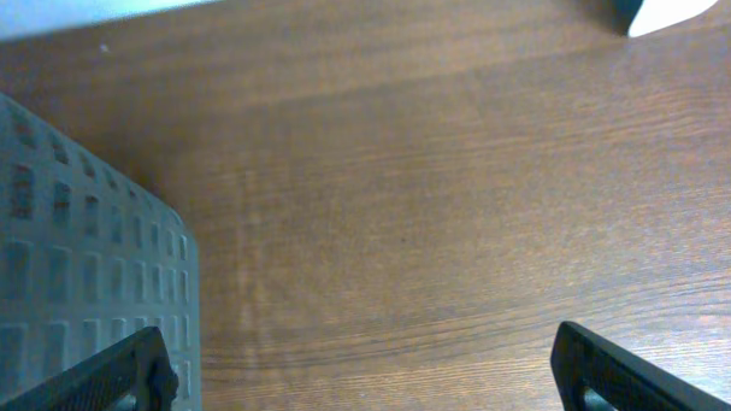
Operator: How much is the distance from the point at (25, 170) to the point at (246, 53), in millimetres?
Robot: The distance is about 307 mm.
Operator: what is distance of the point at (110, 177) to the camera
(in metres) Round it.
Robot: Somewhere near 0.26 m.
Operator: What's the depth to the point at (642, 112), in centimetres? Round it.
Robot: Close to 38 cm.
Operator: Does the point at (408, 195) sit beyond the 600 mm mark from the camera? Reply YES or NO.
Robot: NO
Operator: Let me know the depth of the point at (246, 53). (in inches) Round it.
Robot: It's roughly 18 in from the lens.
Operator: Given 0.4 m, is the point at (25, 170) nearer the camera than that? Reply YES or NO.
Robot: YES
